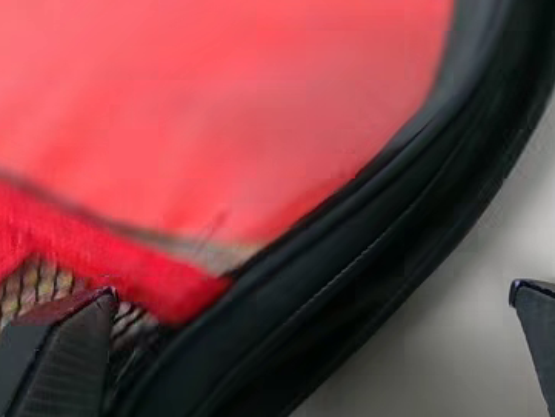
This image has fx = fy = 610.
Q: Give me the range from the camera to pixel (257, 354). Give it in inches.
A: Roughly 3.8 inches from the viewpoint.
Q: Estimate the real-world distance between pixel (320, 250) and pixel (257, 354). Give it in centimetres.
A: 2.2 centimetres or so.
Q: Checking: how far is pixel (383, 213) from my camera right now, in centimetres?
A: I'd say 10.8 centimetres.
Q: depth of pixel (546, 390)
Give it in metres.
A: 0.092 metres from the camera.
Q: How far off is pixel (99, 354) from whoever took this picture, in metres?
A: Around 0.089 metres.
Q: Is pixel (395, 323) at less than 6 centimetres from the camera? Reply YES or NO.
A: NO.
